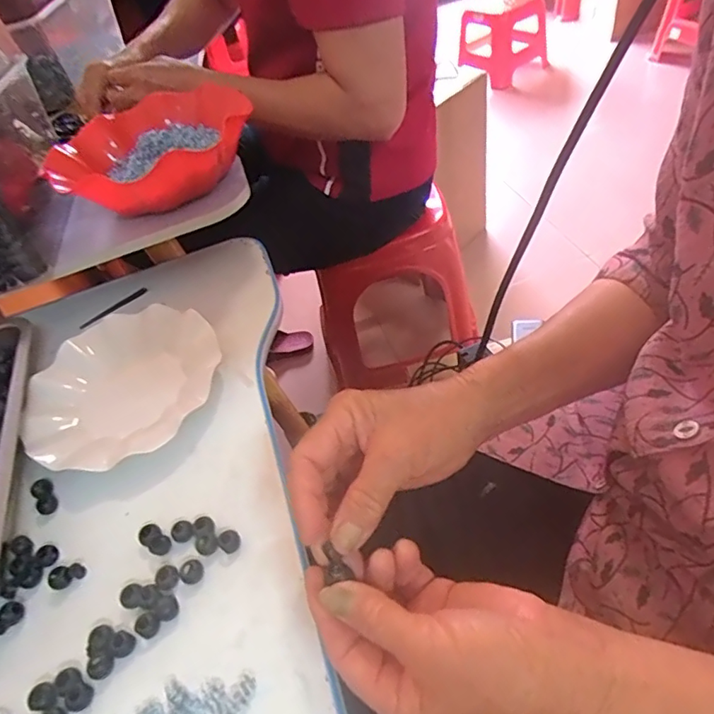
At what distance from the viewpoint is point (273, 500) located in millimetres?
390

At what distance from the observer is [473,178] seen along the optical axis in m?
1.371

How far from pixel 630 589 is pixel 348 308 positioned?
74.5cm

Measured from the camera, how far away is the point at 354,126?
0.657 meters

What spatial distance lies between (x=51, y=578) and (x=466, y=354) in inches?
23.60

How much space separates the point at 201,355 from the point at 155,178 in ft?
0.559

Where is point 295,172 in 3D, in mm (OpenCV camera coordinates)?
(-102, -306, 858)

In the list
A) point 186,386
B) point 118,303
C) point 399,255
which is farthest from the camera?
point 399,255

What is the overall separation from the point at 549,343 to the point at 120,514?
34.7 centimetres

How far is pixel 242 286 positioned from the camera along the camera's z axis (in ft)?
1.844

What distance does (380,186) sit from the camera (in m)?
0.798

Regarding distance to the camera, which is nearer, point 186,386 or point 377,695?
point 377,695

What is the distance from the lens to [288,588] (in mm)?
341

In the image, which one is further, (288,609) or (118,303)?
(118,303)

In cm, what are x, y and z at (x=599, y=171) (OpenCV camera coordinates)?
(105.6, -80.9, 225.1)

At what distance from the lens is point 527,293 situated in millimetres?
1469

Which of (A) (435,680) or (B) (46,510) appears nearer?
(A) (435,680)

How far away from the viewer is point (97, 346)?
514mm

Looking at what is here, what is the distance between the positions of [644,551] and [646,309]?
0.539 ft

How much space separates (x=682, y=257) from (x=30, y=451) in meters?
0.496

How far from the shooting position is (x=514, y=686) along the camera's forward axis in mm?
224

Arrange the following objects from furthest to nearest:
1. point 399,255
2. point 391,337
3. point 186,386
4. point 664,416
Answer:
point 391,337 → point 399,255 → point 186,386 → point 664,416

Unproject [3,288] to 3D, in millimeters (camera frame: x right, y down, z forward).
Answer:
(-344, -67, 502)
